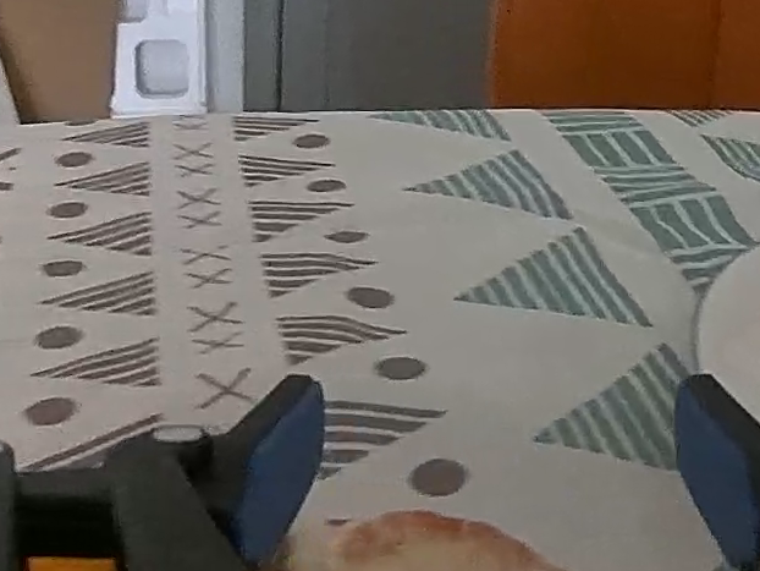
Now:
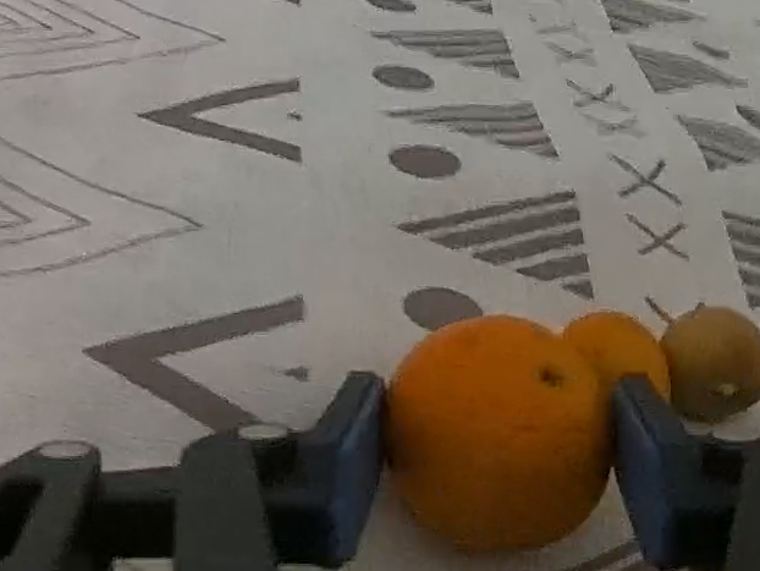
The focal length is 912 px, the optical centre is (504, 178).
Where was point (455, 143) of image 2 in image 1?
[77, 390]
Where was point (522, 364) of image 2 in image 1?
out of view
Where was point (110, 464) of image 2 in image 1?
out of view
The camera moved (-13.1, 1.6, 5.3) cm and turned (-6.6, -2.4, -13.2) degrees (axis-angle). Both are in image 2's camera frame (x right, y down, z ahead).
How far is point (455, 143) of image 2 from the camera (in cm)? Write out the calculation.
In image 1: (77, 390)
Lens distortion: too large to triangulate
Depth ≈ 24.6 cm
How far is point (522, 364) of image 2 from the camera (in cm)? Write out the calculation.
In image 1: out of view, so can't triangulate
Depth ≈ 14.0 cm
